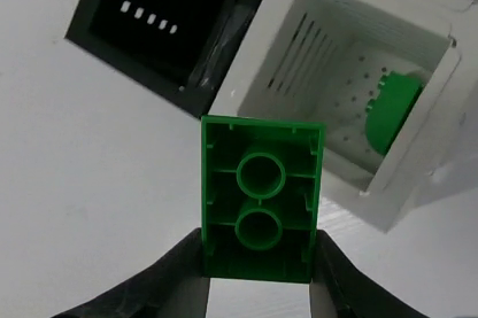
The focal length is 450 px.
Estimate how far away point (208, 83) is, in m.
0.23
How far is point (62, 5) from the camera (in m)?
0.43
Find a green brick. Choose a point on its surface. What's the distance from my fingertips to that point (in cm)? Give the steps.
Where the fingertips would meet: at (258, 240), depth ≈ 14.9 cm
Green brick: at (262, 165), depth ≈ 12.5 cm
Forward = object depth − fingertip depth = 12.5 − 14.9 = -2.4 cm
Right of the fingertips ≈ 0.2 cm
Down from the fingertips ≈ -2.4 cm
Distance = √(forward² + right² + down²) = √((-2.4)² + 0.2² + (-2.4)²) = 3.4 cm
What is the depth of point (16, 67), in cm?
45.8
